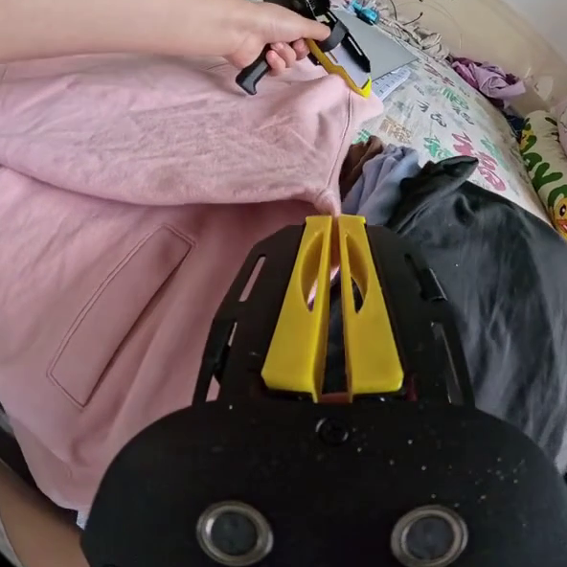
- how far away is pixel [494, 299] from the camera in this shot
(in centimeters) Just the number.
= 17.6
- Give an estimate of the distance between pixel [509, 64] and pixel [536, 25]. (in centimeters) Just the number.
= 43.7
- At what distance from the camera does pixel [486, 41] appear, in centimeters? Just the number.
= 102.5
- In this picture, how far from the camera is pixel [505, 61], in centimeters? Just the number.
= 105.4
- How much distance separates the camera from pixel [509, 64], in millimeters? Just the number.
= 1054
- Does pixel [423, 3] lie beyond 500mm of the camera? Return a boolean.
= true
